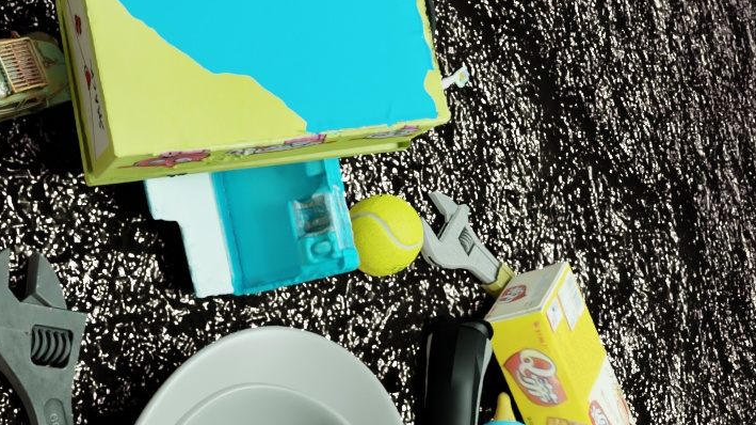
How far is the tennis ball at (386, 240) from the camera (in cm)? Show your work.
Endpoints: (386, 194), (386, 276)
Actual size ≈ 6.6 cm
Size in pixels = 276 − 194 = 82 px
Focal length ≈ 980 px
Distance from the camera = focal length × actual size ÷ size in pixels = 980 × 6.6 ÷ 82 = 78.9 cm
